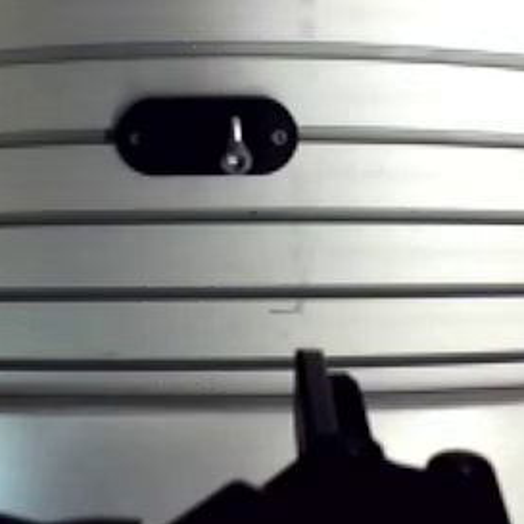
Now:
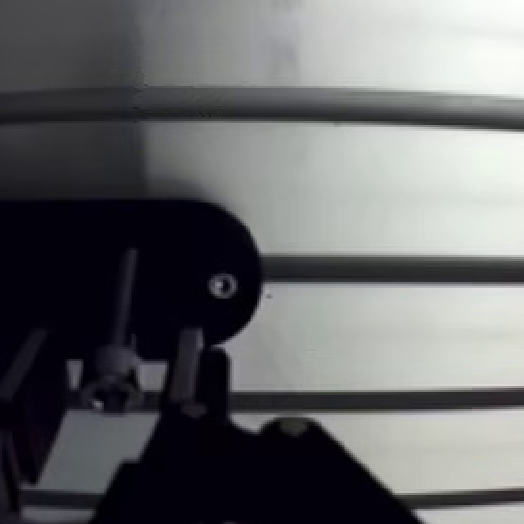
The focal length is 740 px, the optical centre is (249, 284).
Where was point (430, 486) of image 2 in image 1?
[390, 277]
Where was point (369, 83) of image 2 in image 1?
[347, 39]
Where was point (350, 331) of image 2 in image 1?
[343, 171]
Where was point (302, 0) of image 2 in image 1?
[316, 1]
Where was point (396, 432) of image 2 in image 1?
[371, 238]
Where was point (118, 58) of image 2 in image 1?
[231, 26]
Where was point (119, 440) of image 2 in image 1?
[214, 244]
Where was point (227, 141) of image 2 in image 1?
[281, 67]
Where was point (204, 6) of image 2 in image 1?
[272, 3]
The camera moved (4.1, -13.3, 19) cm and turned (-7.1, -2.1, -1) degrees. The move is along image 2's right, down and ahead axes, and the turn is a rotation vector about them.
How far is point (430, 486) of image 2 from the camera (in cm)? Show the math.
Same point in image 1: (390, 277)
Lens distortion: too large to triangulate
Estimated depth ≈ 26.3 cm
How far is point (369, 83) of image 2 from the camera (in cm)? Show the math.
Same point in image 1: (347, 39)
Lens distortion: too large to triangulate
Estimated depth ≈ 19.0 cm
